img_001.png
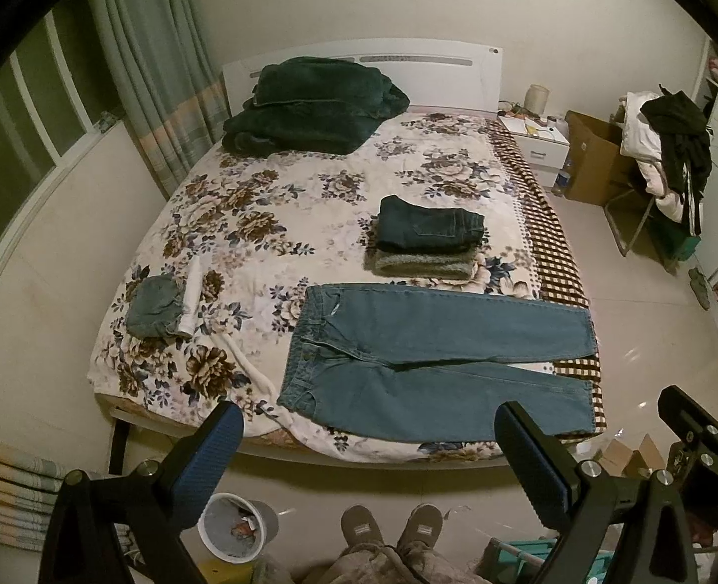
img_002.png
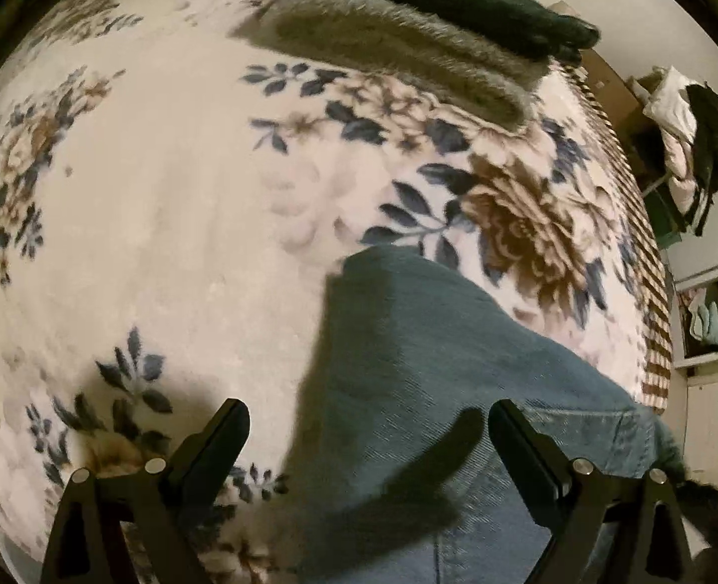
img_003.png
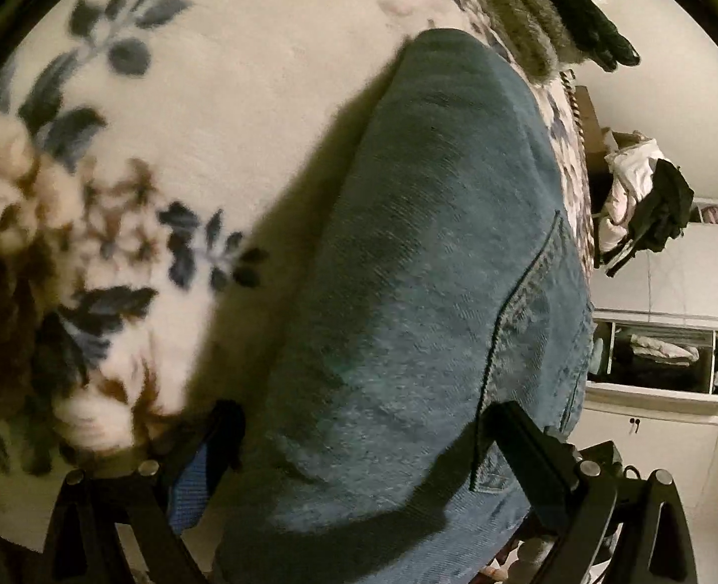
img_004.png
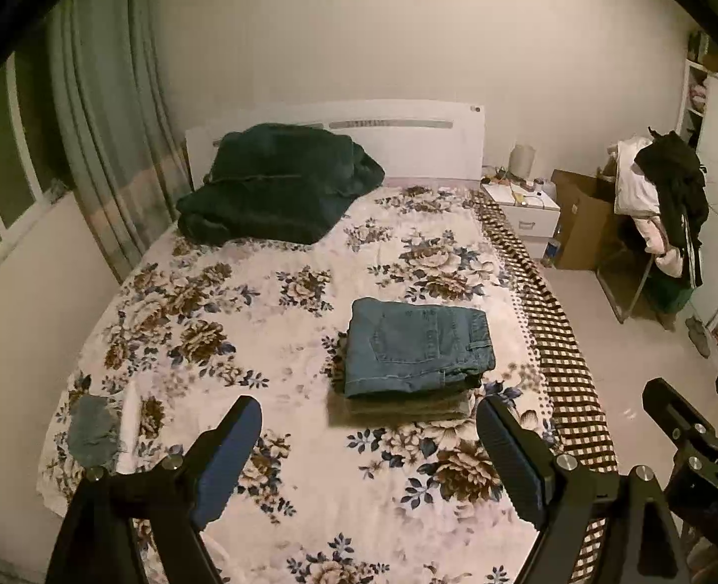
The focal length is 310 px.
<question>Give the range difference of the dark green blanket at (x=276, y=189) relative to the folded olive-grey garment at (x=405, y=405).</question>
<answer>0.667 meters</answer>
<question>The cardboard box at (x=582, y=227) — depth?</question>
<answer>1.620 meters</answer>
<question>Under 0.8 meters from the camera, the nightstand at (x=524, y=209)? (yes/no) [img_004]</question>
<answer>No</answer>
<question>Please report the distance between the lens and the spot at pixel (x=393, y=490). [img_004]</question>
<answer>0.574 meters</answer>
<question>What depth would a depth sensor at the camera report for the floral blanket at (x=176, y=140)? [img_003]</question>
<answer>0.075 meters</answer>
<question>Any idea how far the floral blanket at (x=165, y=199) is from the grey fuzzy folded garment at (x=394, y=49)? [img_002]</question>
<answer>0.232 meters</answer>
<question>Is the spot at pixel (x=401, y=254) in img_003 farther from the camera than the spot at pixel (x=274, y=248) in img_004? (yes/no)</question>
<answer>No</answer>
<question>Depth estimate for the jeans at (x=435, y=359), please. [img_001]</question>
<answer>0.797 meters</answer>
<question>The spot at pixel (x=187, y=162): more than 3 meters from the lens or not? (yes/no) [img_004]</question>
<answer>No</answer>
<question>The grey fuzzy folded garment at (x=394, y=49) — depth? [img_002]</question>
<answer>0.215 meters</answer>
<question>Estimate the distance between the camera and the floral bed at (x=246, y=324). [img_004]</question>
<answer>0.958 meters</answer>
